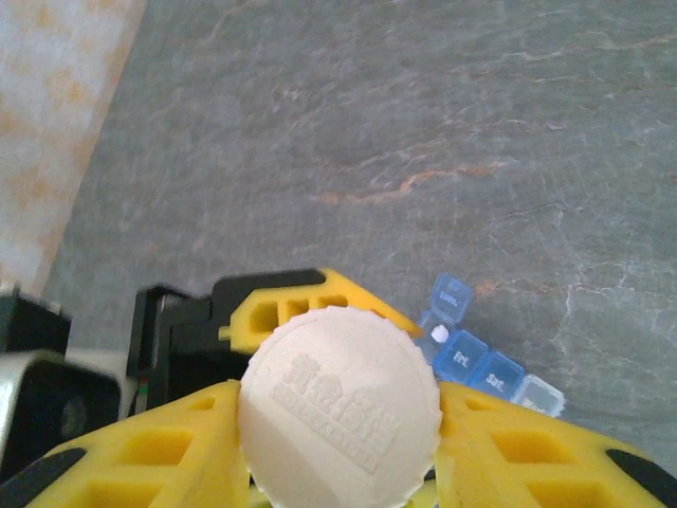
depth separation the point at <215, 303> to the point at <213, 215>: 12.5 inches
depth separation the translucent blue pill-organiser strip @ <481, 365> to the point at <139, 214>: 8.1 inches
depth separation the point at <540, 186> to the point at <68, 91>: 9.6 inches
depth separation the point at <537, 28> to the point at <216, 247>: 4.2 inches
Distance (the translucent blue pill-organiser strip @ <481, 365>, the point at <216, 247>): 11.6 inches
